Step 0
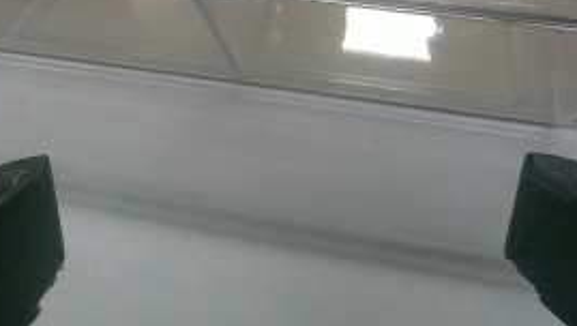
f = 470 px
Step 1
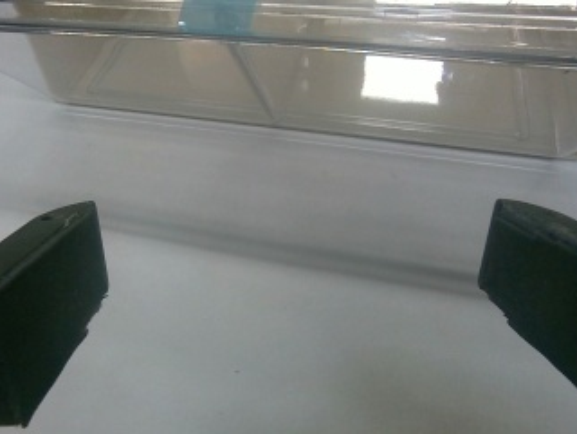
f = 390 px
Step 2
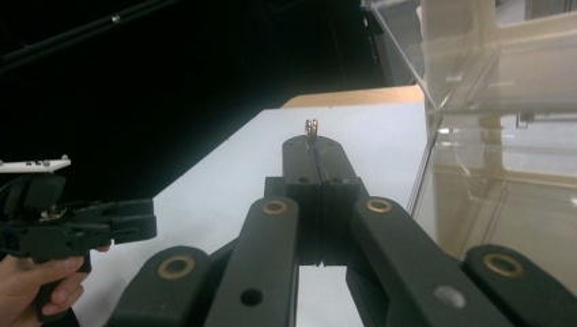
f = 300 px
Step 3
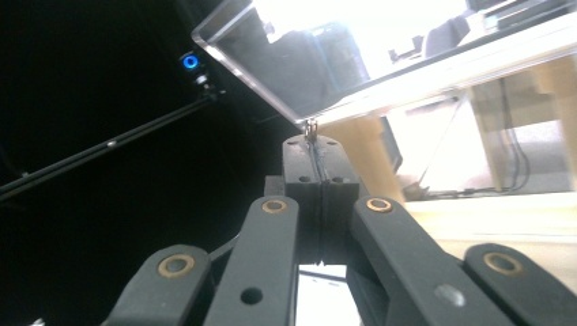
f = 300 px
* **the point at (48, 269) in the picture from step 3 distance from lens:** 40.4 inches
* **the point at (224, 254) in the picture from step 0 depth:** 6.1 inches
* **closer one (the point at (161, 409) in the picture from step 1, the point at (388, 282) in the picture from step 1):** the point at (161, 409) in the picture from step 1
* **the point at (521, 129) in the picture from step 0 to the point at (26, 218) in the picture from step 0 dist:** 7.1 inches
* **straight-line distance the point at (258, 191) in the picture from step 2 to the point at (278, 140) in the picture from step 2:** 5.7 inches
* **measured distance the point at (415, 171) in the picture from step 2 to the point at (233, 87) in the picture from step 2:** 46.7 inches
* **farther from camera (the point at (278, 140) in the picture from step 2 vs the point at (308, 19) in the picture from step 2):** the point at (308, 19) in the picture from step 2
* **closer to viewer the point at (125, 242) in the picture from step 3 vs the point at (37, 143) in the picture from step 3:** the point at (37, 143) in the picture from step 3
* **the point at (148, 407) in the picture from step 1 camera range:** 5.1 inches
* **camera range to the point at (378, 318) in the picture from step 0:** 5.7 inches
